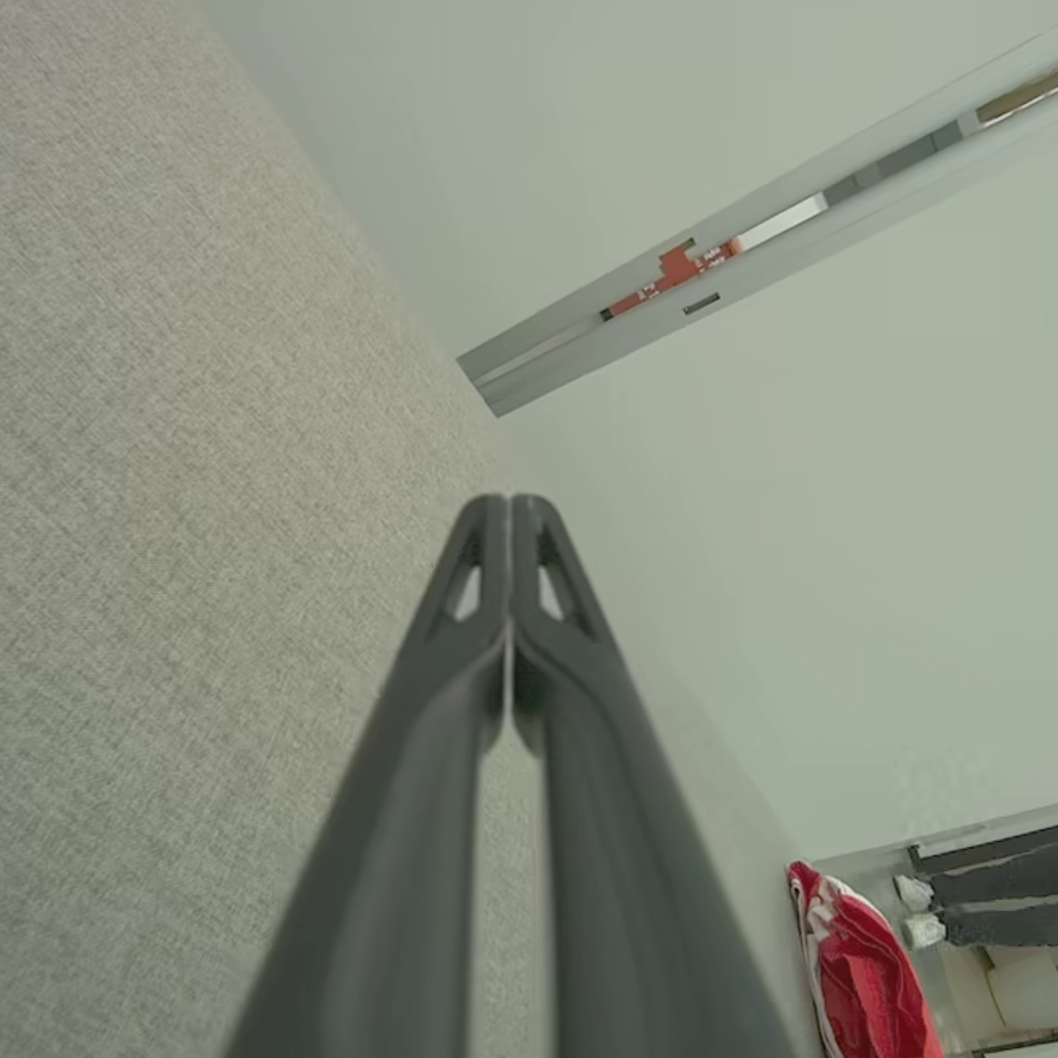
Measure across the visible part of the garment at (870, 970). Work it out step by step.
Physical span ~ 6.7 cm
Endpoints: (813, 986), (910, 960)
Span in pixels = sqrt((910 - 813)**2 + (986 - 960)**2) = 100 px
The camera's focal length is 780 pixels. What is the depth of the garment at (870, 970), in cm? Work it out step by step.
Distance = focal length * physical span / span in pixels = 780 * 6.7 / 100 = 52.3 cm
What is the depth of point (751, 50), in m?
0.630
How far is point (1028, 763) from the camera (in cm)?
103.6
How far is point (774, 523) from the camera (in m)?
0.868
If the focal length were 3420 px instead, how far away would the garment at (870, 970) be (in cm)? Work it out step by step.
Distance = focal length * physical span / span in pixels = 3420 * 6.7 / 100 = 229.1 cm
